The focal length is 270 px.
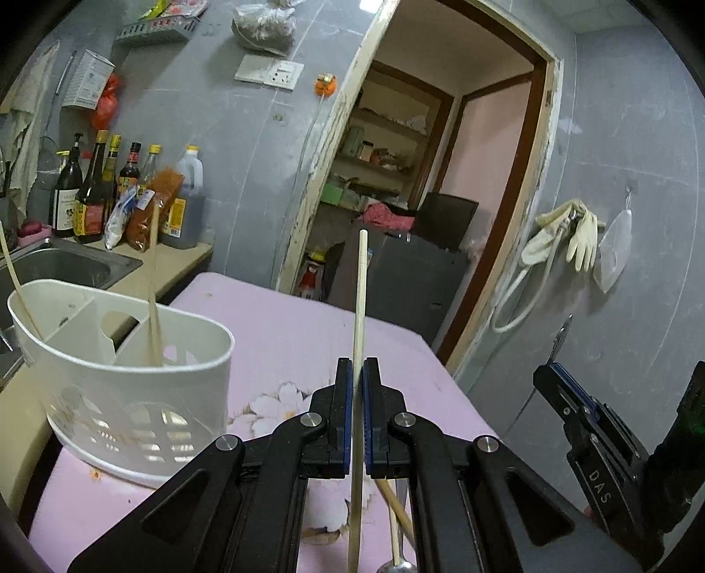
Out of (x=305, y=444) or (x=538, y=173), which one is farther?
(x=538, y=173)

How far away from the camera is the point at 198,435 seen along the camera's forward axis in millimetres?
127

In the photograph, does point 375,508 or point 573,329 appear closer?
point 375,508

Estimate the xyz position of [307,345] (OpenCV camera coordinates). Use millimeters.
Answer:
(-68, 70, 389)

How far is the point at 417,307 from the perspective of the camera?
4.308 feet

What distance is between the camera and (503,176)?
43.71 inches

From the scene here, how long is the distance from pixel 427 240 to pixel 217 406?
1.496 m

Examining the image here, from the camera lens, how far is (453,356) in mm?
1039

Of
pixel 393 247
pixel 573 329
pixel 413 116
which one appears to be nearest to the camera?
pixel 573 329

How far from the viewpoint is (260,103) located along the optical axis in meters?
0.537

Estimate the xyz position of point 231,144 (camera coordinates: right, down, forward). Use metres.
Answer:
(-0.317, -0.396, 0.568)

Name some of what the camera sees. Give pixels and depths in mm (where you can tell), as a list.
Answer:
- spoon [397,565]
- wooden chopstick [399,511]: 184 mm
- pink cloth [282,326]: 413 mm
- steel sink [66,265]

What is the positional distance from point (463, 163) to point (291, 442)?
1843 mm

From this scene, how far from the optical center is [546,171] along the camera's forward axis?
743 mm

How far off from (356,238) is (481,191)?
0.748 meters

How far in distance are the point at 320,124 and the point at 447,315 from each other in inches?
43.30

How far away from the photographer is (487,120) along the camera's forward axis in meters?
1.277

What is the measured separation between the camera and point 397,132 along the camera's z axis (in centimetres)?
181.8
